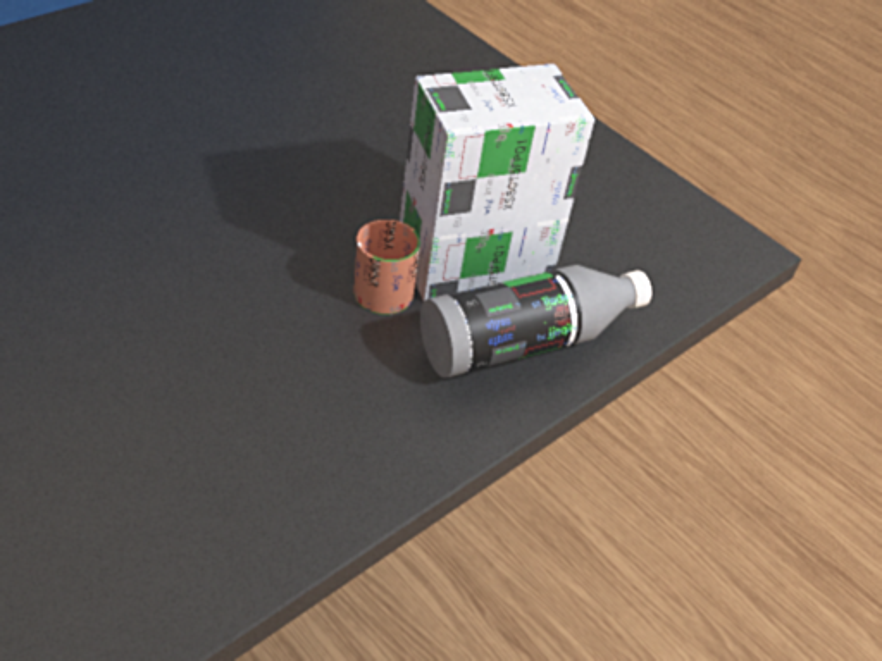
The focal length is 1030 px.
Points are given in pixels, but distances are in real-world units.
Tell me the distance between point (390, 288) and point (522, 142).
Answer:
16.2 cm
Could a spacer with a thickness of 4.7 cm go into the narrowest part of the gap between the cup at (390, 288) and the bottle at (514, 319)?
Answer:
No
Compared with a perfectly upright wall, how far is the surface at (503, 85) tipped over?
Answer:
90 degrees
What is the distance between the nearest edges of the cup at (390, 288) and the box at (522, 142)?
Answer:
0.5 cm
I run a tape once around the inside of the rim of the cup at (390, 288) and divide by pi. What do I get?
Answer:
4.8 cm
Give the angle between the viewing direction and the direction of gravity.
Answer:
44 degrees
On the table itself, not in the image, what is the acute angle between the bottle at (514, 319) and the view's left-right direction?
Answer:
24 degrees
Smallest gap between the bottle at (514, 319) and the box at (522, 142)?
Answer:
2.6 cm
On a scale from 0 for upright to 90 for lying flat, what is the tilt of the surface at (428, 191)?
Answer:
0 degrees
